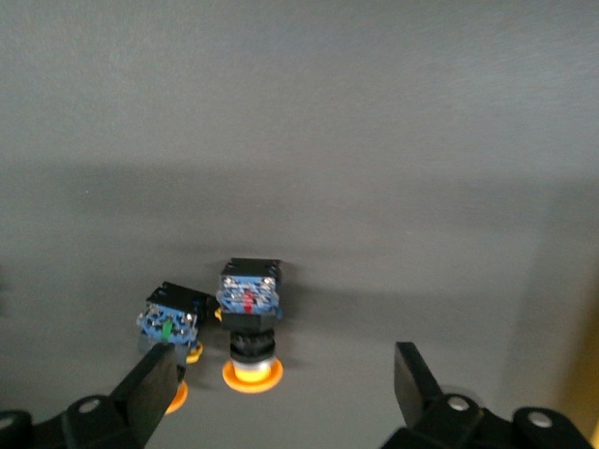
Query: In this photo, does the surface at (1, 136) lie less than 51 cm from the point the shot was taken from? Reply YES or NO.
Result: YES
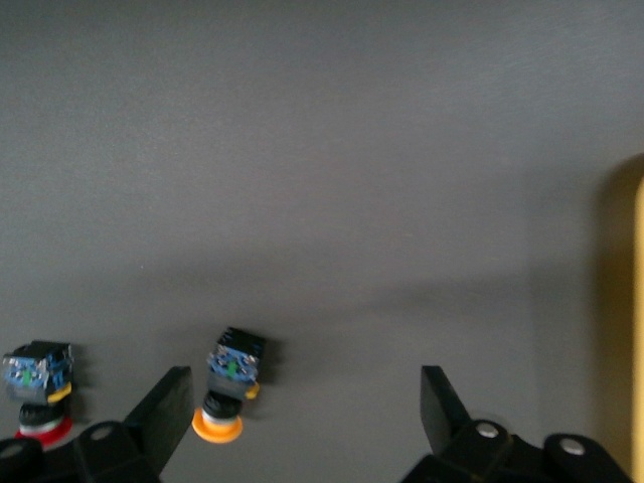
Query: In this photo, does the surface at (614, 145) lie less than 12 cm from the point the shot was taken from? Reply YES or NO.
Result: NO
